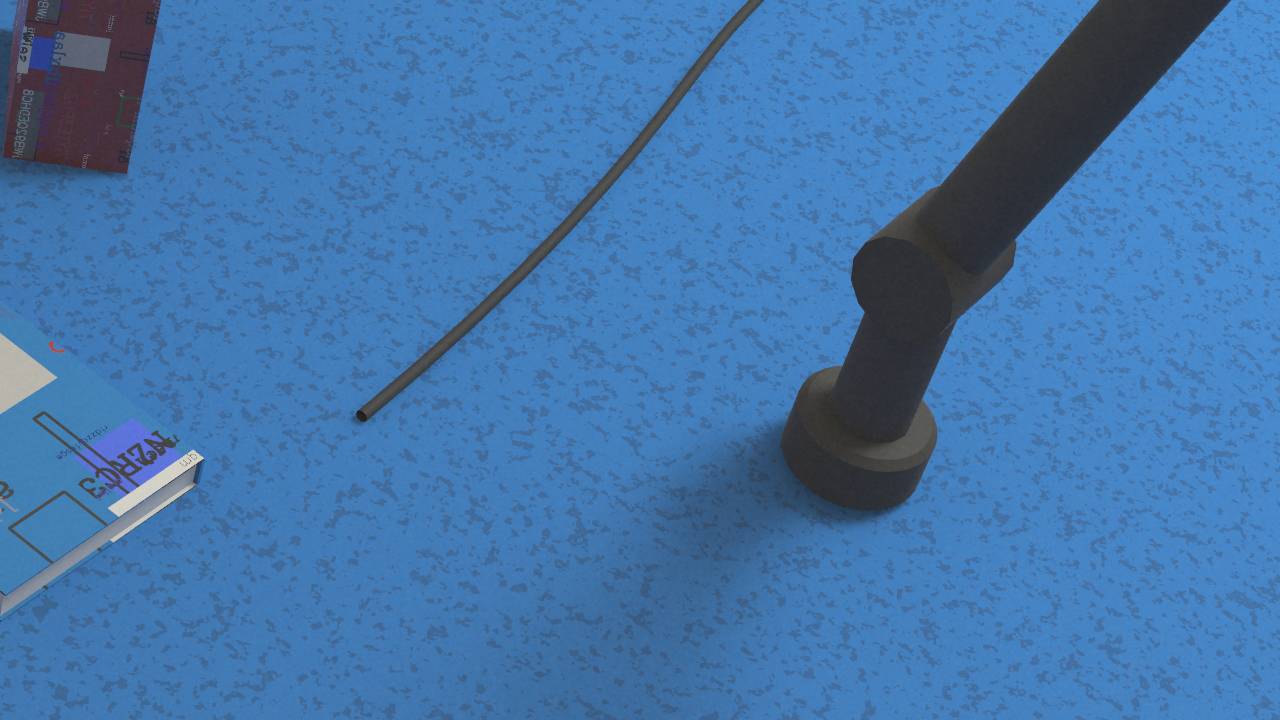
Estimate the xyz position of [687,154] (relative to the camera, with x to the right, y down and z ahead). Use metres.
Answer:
(0.025, -0.107, 1.759)

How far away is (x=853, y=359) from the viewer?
1.57 metres

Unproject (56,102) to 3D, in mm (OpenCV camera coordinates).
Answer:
(-278, -123, 1603)

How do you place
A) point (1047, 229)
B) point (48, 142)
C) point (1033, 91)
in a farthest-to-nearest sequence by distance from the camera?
point (1047, 229) > point (48, 142) > point (1033, 91)

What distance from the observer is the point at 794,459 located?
5.247 feet

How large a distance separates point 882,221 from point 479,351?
0.854 ft

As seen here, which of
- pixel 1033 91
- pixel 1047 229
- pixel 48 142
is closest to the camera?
pixel 1033 91

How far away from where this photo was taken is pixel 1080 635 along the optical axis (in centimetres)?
157.9

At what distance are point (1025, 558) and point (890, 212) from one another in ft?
0.79

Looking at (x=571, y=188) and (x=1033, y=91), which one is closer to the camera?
(x=1033, y=91)

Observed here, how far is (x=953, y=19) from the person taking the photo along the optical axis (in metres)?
1.91

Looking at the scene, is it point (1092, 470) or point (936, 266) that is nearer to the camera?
point (936, 266)

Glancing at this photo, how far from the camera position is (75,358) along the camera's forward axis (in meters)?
1.52

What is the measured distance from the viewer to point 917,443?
5.226ft

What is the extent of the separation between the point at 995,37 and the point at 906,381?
402 millimetres

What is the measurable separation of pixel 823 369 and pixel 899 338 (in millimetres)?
96

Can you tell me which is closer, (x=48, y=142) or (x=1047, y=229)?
(x=48, y=142)

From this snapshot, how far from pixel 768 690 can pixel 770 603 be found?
0.05 meters

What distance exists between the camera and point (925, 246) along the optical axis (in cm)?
149.9

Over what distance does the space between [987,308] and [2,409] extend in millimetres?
524

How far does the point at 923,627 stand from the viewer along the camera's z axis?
5.108 feet

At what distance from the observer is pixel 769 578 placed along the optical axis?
1.55 m

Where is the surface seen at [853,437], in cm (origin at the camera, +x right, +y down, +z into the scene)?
(10.0, 3.6, 158.5)
